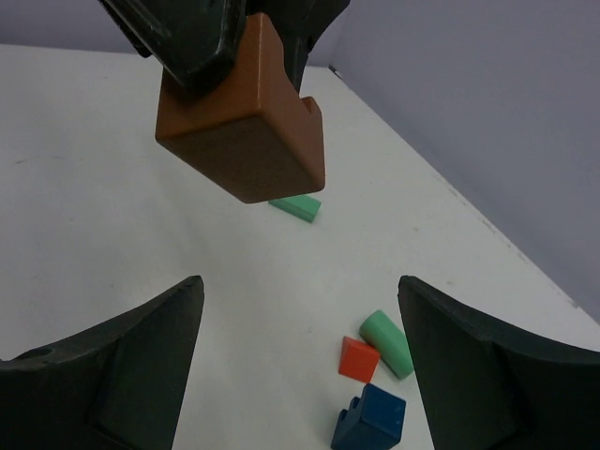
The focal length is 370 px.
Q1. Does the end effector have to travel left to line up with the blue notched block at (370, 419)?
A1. no

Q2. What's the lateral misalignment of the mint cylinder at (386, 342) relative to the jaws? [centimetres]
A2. right: 7.2

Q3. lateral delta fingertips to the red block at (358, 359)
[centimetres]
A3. right: 4.6

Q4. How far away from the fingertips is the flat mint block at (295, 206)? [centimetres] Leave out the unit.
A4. 28.5

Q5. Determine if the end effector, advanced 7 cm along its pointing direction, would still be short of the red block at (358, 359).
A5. no

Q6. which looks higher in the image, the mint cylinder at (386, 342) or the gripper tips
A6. the gripper tips

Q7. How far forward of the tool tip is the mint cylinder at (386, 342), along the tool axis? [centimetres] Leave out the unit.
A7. 5.2

